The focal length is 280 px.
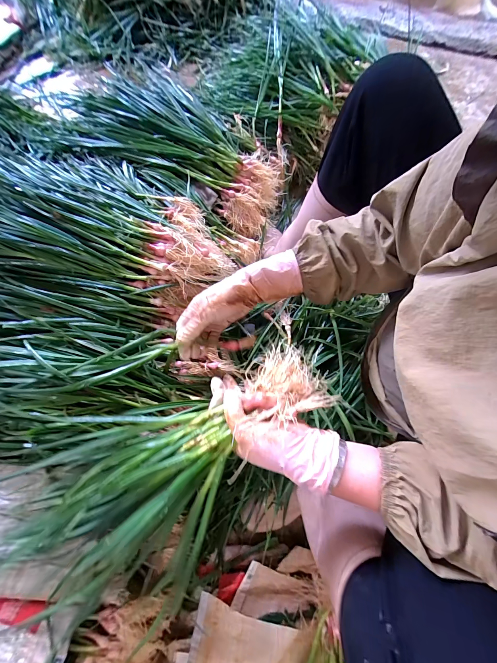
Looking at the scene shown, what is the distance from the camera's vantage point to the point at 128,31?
1.009 m

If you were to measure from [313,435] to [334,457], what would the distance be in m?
0.031

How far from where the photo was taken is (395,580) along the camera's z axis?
30.0 centimetres

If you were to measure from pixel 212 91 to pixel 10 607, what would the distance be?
4.220 ft

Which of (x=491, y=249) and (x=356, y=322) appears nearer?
(x=491, y=249)

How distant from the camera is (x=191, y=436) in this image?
0.350 meters

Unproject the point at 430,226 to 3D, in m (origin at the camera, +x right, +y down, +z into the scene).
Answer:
(0.182, -0.105, 0.276)

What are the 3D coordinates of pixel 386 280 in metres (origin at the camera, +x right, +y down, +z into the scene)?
(0.180, -0.066, 0.360)

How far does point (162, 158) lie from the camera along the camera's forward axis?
0.705 metres

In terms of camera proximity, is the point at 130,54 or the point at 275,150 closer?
the point at 275,150

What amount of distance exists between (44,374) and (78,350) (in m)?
0.062

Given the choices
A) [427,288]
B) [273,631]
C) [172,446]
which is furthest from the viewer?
[273,631]

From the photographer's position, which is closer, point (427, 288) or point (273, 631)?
point (427, 288)

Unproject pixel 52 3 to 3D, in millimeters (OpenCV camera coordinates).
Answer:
(-763, -1273, 1071)

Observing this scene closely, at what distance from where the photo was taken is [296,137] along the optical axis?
0.822 m

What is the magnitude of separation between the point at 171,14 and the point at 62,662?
5.718 ft

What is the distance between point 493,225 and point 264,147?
791mm

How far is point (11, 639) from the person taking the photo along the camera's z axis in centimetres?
38.0

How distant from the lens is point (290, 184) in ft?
2.924

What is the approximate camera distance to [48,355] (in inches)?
18.28

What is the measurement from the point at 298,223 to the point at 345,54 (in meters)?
0.615

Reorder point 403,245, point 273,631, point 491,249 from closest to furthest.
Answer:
point 491,249 < point 403,245 < point 273,631

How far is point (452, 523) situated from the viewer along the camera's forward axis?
0.815 ft
